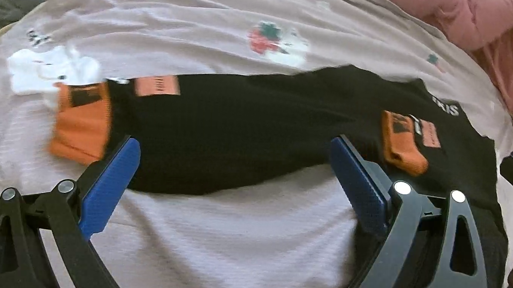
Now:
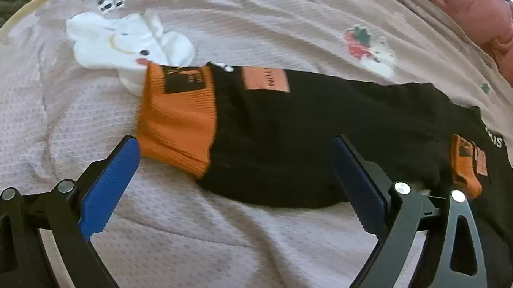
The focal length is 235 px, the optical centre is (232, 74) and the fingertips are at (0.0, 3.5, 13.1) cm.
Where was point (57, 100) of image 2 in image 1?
[2, 122]
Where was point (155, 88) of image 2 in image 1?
[63, 104]
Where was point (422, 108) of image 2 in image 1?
[337, 91]
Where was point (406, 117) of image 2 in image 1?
[314, 102]
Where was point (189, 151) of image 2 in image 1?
[87, 149]
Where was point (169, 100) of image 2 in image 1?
[74, 112]
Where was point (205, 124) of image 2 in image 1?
[100, 128]
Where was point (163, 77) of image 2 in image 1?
[69, 95]
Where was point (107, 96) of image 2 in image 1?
[34, 114]
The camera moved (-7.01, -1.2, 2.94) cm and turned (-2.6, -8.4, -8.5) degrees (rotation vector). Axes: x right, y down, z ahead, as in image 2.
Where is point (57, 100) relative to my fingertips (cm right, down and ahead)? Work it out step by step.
In image 1: (2, 122)
Lens distortion: large, but it has little effect on this depth
Corrected for the turn = (2, 122) rotated by (2.6, 8.4, 8.5) degrees = (59, 78)
Shift in y = 78 − 100 = -22 px
Pixels from centre = 78 − 74 = 4 px
Depth = (focal length × move down − pixels from centre × move ahead) ÷ shift = (235 × (-1.2) − 4 × 2.94) ÷ (-22) = (-282 − 11.76) ÷ (-22) = -293.76 ÷ (-22) = 13.4 cm
Right of the camera ≈ -12.7 cm
Down from the camera ≈ 1.9 cm
Offset = (right, down, depth) − fingertips = (-12.7, 1.9, 13.4) − (0.0, 3.5, 13.1) = (-12.7, -1.6, 0.3) cm
Is that point where the fingertips would close? no
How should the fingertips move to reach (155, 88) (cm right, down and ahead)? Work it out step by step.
In image 1: (63, 104)
Lens distortion: too large to triangulate
Depth ≈ 15.8 cm
Right of the camera ≈ -5.4 cm
Down from the camera ≈ 0.9 cm
Offset = (right, down, depth) − fingertips = (-5.4, 0.9, 15.8) − (0.0, 3.5, 13.1) = (-5.4, -2.6, 2.7) cm
Is that point where the fingertips would close? no
